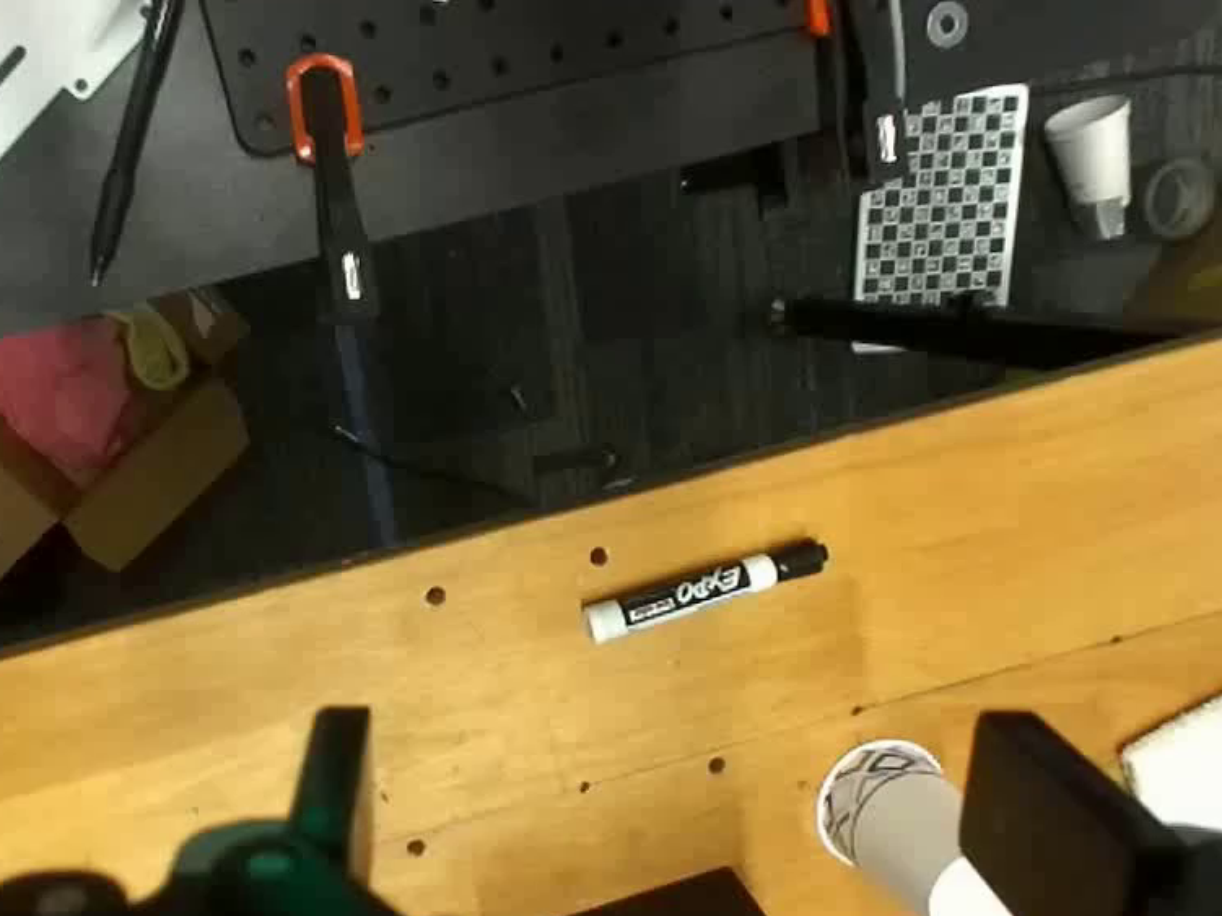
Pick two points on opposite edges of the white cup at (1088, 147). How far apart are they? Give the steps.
Real size ≈ 15.0 cm
Edges: (1088, 101), (1088, 228)
Apparent size = 228 - 101 = 127 px
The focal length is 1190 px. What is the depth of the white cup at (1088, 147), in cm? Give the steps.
Depth = focal length × real size / apparent size = 1190 × 15.0 / 127 = 140.6 cm
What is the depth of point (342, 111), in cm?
50.1
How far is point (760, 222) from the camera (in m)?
1.464
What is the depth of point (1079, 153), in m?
1.462
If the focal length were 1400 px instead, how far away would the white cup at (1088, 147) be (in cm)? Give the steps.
Depth = focal length × real size / apparent size = 1400 × 15.0 / 127 = 165.4 cm
